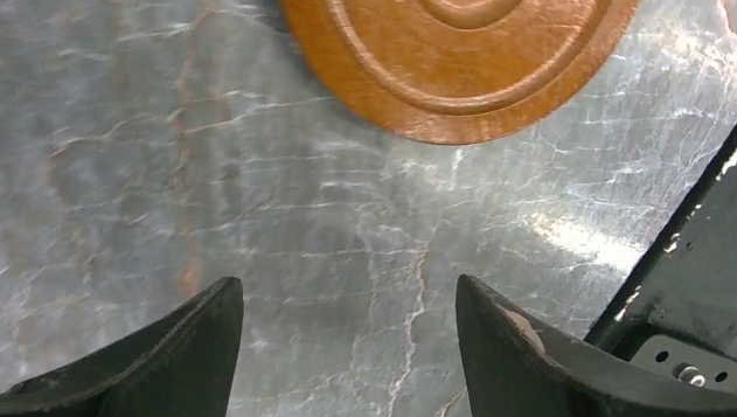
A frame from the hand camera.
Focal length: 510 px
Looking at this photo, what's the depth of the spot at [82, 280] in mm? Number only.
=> 163
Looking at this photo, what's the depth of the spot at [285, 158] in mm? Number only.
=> 161
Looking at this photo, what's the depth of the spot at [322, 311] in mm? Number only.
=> 187
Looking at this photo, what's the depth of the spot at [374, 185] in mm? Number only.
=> 171
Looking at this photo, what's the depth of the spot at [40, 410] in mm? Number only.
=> 54
